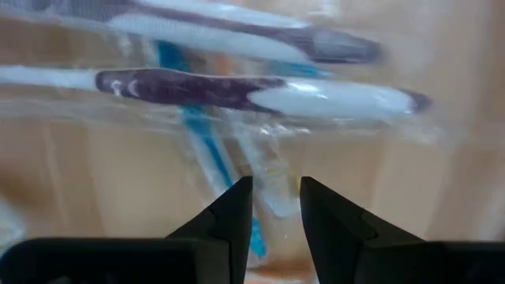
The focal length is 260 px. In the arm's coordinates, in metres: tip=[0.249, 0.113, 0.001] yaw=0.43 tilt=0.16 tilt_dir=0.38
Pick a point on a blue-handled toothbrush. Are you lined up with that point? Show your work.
Blue-handled toothbrush: pixel (200, 135)
Where the gripper would land: (270, 171)
Gap right in the picture ≈ -0.031 m
Gap up in the picture ≈ 0.021 m
Picture right, in the arm's axes = (cos(yaw), sin(yaw)) = (cos(0.43), sin(0.43)) = (0.909, 0.417)
Picture up, in the arm's axes = (-sin(yaw), cos(yaw)) = (-0.417, 0.909)
Move = gap right × picture right + gap up × picture up = -0.031 × (0.909, 0.417) + 0.021 × (-0.417, 0.909) = (-0.037, 0.006) m
Target = tip + move = (0.249, 0.113) + (-0.037, 0.006) = (0.212, 0.119) m
Distance to move = √((-0.037)² + 0.006²) = 0.037 m
Lined up (within 0.02 m)? 0.037 ≥ 0.02, so no
